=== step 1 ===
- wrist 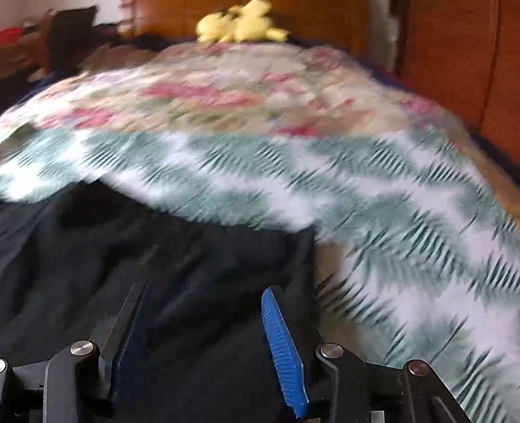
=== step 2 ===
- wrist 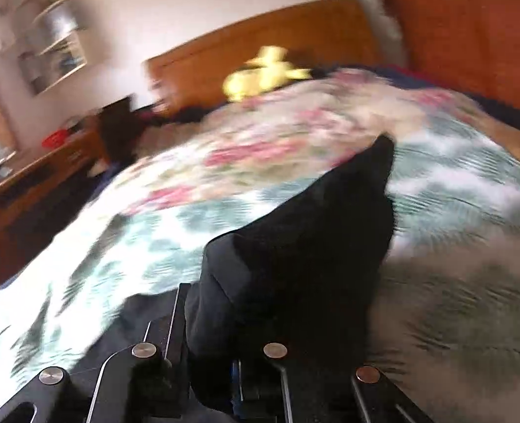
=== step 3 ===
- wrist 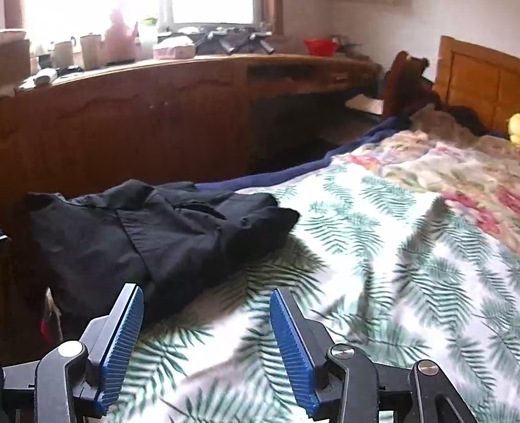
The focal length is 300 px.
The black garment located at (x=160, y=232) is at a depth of 401 mm.
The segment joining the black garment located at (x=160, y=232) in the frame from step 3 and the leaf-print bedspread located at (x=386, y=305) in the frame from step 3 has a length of 332 mm.
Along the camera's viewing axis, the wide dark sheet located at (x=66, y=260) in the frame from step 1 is 223 mm out.
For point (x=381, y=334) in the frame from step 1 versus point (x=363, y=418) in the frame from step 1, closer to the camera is point (x=363, y=418) in the frame from step 1.
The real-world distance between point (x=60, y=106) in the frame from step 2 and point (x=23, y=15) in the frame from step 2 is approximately 897 mm.
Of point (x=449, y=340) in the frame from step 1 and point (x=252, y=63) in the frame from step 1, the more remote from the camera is point (x=252, y=63) in the frame from step 1.
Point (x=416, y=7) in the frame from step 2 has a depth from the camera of 1000 mm.
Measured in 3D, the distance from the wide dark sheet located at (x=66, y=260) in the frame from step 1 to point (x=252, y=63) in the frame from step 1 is 1169 mm.
